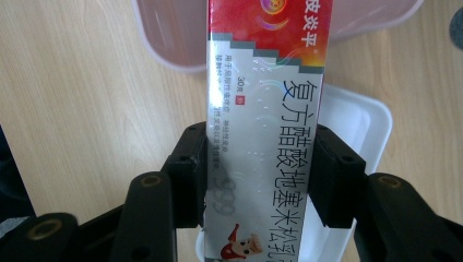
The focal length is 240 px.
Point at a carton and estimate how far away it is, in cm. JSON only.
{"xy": [268, 34], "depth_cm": 6.9}
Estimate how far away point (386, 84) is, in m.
0.264
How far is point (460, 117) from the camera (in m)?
0.275
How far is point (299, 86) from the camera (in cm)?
7.2
